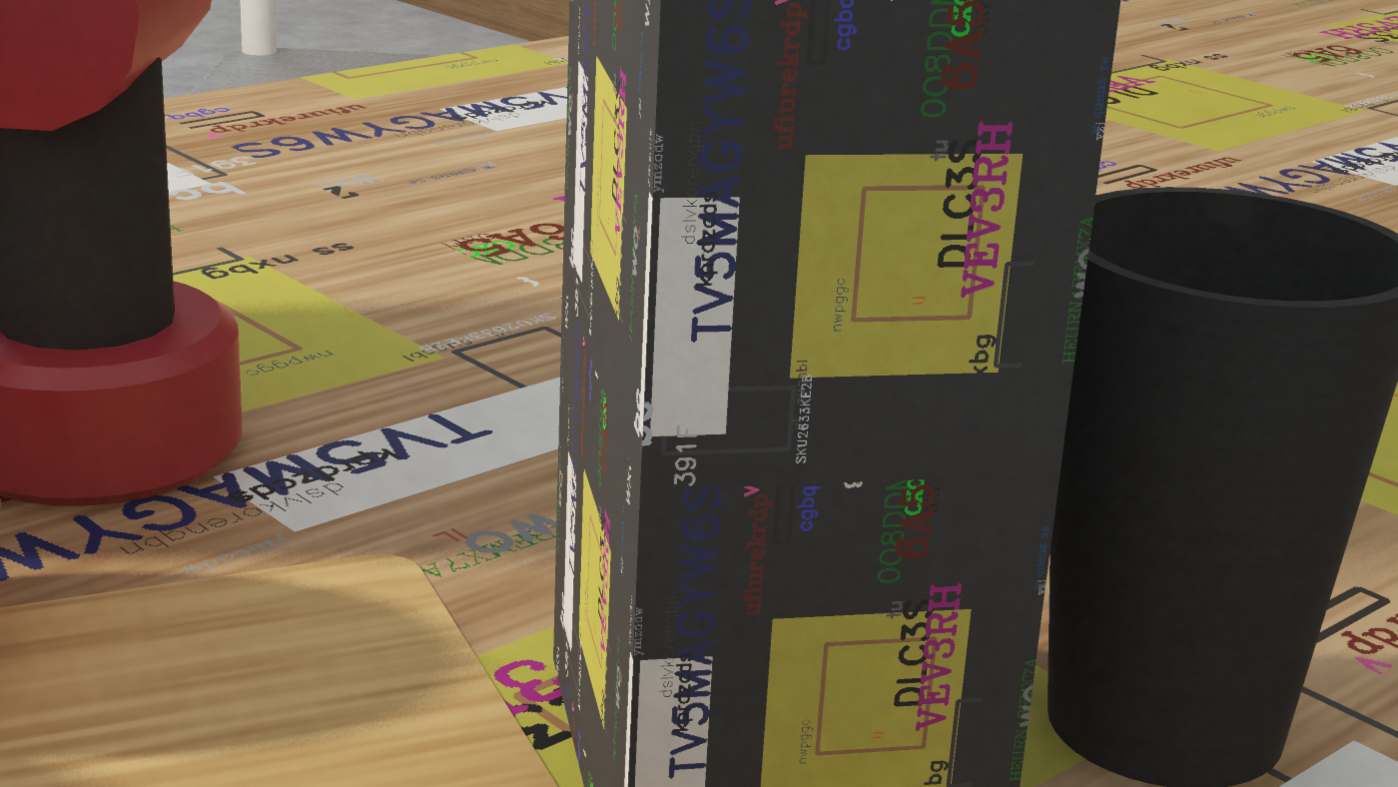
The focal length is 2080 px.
Operator: How far is the point at [1293, 665] from where the picture was taken?
Robot: 39.5 cm.
Operator: How much distance separates the camera from the point at [1360, 519]?
Robot: 51.6 cm.
Operator: checking depth order, the point at [989, 413] or the point at [306, 550] nearer the camera?
Robot: The point at [989, 413].
Operator: What is the depth value of the cup at [1211, 472]?
Robot: 36.8 cm.
Operator: I want to know how far the point at [764, 657] is from the camera.
Robot: 33.2 cm.
Operator: When you look at this picture and think about how far things are from the camera, which would you say is nearer, the point at [734, 121] or the point at [1227, 495]?
Robot: The point at [734, 121].
Operator: What's the straight distance from the cup at [1211, 472] over to the point at [764, 657]?
Robot: 9.3 cm.
